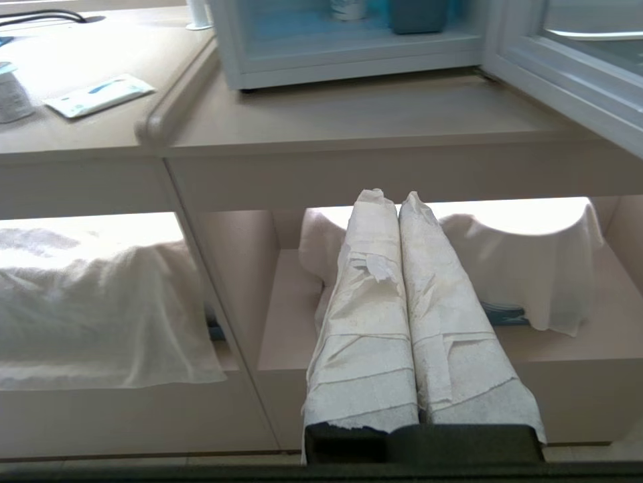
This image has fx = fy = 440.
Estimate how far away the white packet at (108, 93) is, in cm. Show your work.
True span ≈ 12.2 cm
Opposite edges: (56, 110), (144, 82)
Span in the image = √((144 − 56)² + (110 − 82)²) = 92 px
Depth = focal length × true span / span in the image = 440 × 12.2 / 92 = 58.3 cm
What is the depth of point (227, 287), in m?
0.705
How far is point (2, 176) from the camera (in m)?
0.531
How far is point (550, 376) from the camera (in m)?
0.870
